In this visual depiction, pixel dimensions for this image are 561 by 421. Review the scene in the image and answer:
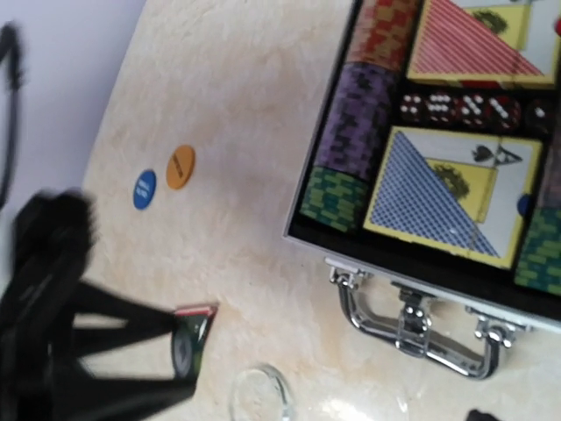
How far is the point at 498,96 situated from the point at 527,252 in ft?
0.302

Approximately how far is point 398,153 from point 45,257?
0.196m

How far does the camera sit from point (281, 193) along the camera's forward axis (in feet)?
1.165

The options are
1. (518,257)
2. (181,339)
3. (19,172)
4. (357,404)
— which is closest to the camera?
(518,257)

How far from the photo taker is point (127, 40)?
71.6 cm

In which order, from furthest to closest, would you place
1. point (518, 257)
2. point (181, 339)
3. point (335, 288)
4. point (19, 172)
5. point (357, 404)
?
point (19, 172), point (335, 288), point (357, 404), point (181, 339), point (518, 257)

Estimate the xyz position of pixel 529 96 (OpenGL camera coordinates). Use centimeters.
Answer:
(13.4, 6.1, -21.3)

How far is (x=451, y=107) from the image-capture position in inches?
9.60

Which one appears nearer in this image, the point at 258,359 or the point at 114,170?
the point at 258,359

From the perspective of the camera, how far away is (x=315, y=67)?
360mm

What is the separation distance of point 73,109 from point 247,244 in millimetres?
480

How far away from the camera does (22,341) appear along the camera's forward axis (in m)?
0.171

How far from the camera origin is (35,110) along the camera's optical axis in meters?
0.644

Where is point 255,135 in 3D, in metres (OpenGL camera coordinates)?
(-0.018, 0.067, -0.396)

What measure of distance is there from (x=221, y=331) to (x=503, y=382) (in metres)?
0.232

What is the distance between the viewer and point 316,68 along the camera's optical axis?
0.359 metres

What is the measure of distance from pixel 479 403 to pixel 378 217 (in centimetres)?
11.7

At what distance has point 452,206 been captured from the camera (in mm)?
225

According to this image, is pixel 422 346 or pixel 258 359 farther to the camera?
pixel 258 359

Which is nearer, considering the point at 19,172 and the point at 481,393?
the point at 481,393

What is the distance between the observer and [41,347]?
17.9 centimetres

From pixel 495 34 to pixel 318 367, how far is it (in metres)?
0.235

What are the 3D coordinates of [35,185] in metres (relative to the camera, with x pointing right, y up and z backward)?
(-0.389, 0.041, -0.669)
